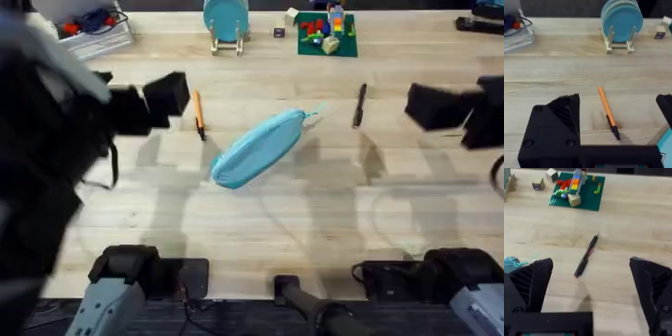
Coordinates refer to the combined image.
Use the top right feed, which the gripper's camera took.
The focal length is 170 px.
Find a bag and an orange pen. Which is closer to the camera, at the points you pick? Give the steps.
Bag: at (668, 145), depth ≈ 34.0 cm
Orange pen: at (608, 112), depth ≈ 41.4 cm
Depths: 34.0 < 41.4
Closer to the camera: bag
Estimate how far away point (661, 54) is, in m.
0.532
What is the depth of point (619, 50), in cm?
53.2
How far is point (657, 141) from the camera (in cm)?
38.7
